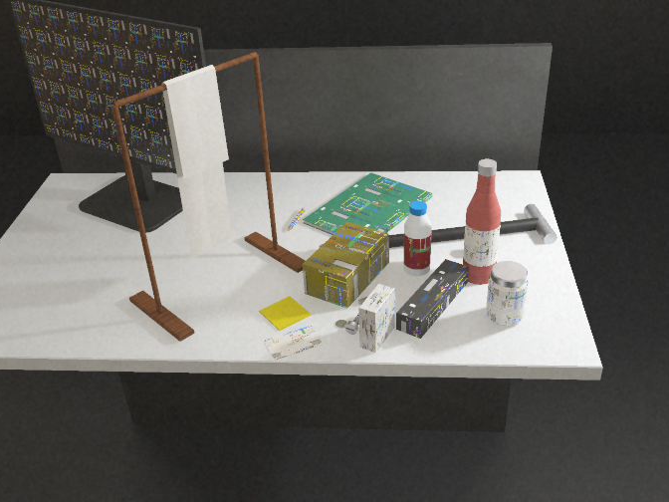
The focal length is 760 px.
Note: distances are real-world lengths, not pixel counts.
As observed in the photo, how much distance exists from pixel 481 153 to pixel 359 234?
524 mm

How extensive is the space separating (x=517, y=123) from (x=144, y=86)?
2.723 ft

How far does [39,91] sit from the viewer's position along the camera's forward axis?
1639 mm

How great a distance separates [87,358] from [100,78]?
582mm

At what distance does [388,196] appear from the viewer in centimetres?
162.3

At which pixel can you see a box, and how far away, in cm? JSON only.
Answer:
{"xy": [432, 298], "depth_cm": 128.6}

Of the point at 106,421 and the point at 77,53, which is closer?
the point at 77,53

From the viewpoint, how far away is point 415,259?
1.381 meters

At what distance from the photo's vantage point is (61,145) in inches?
72.76

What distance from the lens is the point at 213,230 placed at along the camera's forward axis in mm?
1357

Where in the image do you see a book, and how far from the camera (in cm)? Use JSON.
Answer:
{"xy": [368, 205], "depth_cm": 159.6}

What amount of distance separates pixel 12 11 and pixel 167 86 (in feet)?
2.032

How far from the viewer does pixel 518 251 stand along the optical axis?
1.453 m

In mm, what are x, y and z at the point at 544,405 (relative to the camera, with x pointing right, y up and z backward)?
(660, -488, -2394)

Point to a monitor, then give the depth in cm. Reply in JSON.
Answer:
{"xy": [100, 74], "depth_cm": 150.2}

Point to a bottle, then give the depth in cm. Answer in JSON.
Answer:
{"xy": [417, 240], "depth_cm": 135.7}

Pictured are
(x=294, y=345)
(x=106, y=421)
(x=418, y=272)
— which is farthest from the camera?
(x=106, y=421)

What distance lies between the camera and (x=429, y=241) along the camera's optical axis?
4.496 feet

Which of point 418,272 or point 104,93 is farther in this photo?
point 104,93

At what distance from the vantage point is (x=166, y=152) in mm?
1515

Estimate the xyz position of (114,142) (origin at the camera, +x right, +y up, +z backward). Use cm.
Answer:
(-46.0, 22.6, -158.9)
